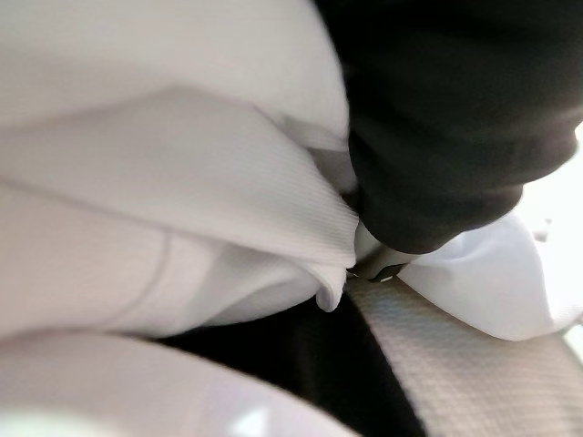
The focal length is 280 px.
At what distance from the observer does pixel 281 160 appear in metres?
0.059

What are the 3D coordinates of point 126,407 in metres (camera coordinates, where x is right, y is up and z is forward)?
(-0.031, -0.031, 0.051)

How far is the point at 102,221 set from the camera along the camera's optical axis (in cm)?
5.1

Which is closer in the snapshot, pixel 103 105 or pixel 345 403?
pixel 103 105

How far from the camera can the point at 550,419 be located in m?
0.108

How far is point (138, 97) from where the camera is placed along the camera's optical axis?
50 millimetres

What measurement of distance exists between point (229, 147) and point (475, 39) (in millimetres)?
43

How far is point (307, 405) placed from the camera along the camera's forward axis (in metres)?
0.067

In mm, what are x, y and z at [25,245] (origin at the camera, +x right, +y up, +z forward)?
(-45, -1, 46)

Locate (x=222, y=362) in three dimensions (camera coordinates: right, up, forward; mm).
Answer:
(-19, -31, 69)

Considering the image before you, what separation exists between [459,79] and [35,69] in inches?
2.51

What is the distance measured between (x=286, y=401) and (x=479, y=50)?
0.236 feet

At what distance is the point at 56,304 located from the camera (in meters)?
0.051

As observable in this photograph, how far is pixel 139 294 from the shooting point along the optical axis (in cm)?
5.7

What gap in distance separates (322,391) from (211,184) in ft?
0.180

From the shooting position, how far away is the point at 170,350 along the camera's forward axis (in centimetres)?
6.0

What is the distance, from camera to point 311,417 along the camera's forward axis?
0.241ft

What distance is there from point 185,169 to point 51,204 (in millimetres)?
22

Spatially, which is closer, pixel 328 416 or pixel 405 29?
pixel 405 29

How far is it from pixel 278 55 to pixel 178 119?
0.85 inches
